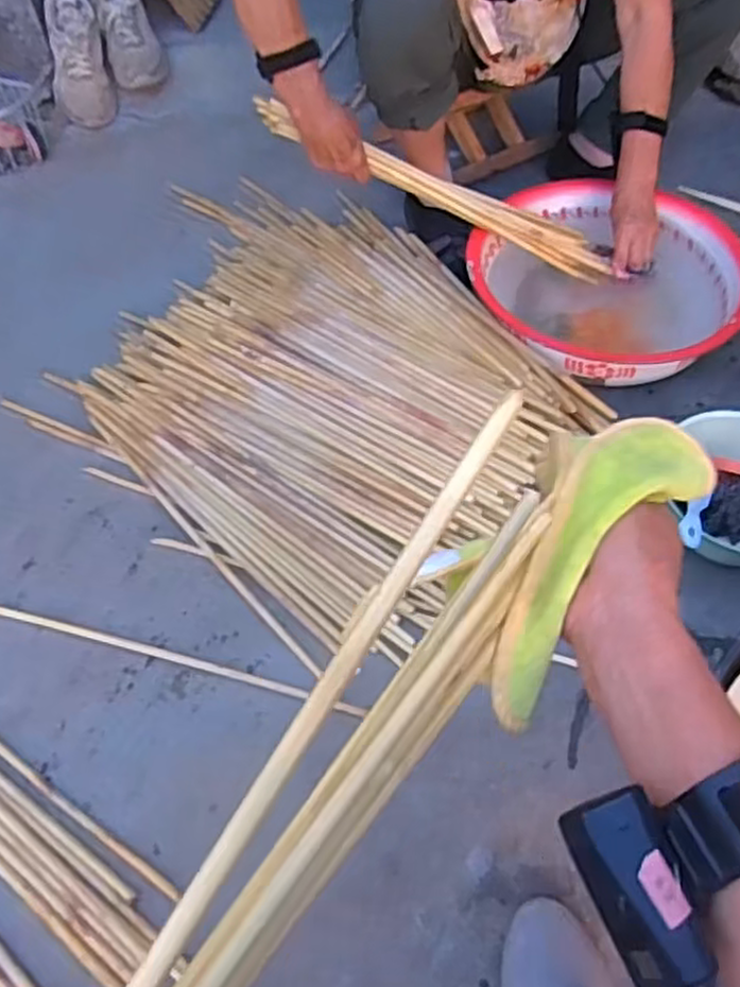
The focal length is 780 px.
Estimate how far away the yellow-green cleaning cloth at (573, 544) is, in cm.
39.9
